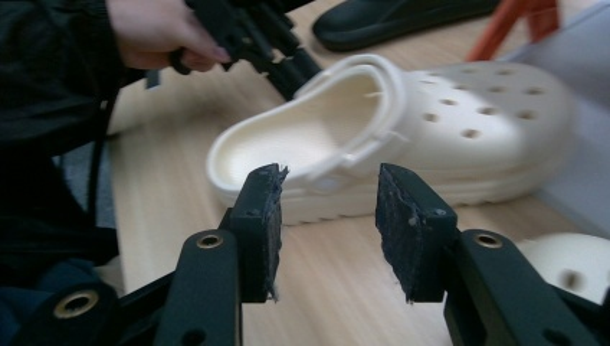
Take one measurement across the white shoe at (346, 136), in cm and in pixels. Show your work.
Actual span ≈ 25.7 cm
Edge pixels: (211, 151), (573, 112)
Apparent span = sqrt((573 - 211)^2 + (151 - 112)^2) = 364 px
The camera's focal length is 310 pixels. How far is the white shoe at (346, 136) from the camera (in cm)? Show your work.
Distance = focal length * actual span / apparent span = 310 * 25.7 / 364 = 21.9 cm
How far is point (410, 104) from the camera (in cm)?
20.1
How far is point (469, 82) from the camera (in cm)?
22.8
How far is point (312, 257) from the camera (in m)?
0.234
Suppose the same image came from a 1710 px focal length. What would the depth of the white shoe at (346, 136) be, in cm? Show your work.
Distance = focal length * actual span / apparent span = 1710 * 25.7 / 364 = 120.7 cm
